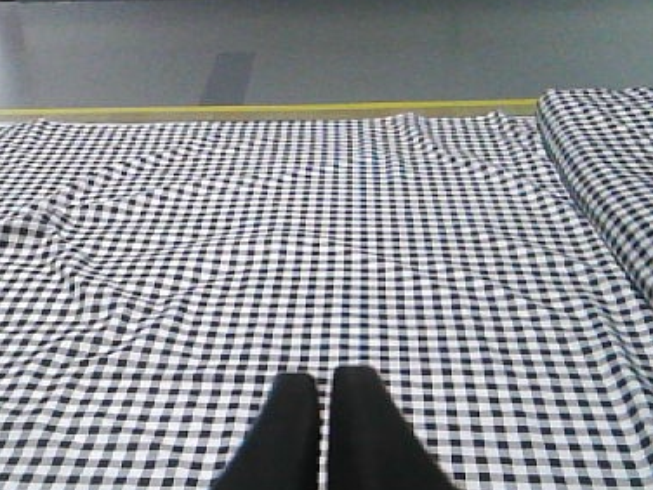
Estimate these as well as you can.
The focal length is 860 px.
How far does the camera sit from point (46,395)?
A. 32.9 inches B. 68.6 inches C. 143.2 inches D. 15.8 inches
A
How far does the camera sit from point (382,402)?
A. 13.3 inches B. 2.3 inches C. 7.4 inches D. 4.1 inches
D
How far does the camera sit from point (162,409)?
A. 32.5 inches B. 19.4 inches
A
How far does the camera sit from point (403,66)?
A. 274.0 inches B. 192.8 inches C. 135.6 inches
C
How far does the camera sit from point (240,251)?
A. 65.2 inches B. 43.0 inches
B
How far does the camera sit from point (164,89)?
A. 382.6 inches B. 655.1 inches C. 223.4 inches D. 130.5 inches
D
